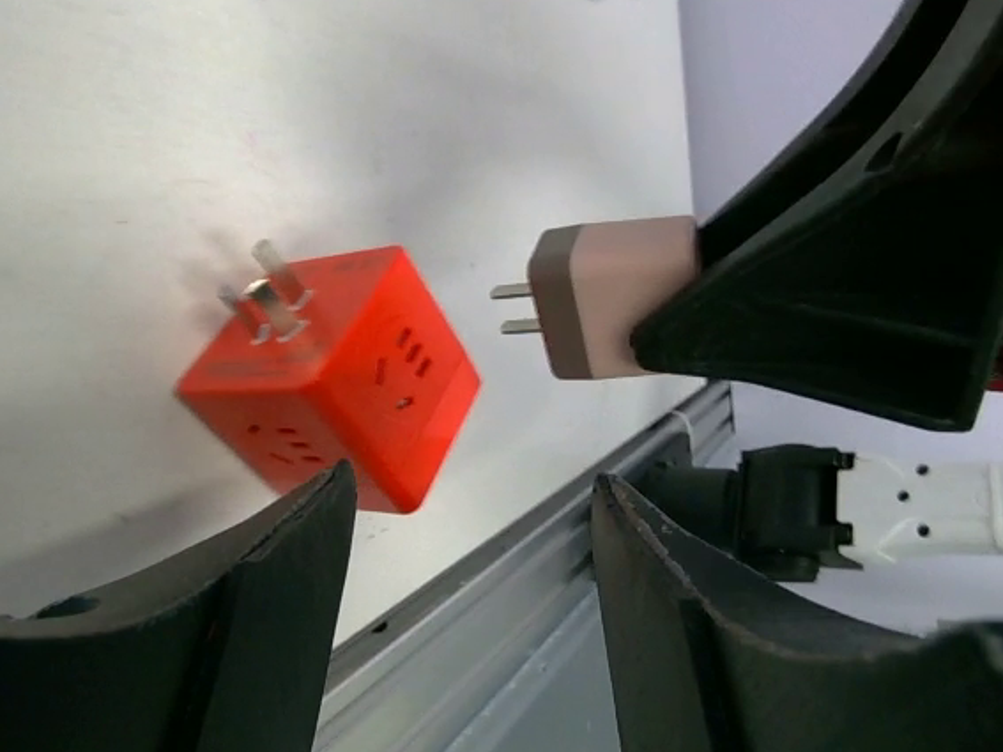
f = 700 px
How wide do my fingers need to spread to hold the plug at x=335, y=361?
About 7.9 centimeters.
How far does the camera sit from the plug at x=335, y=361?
About 18.0 centimeters.
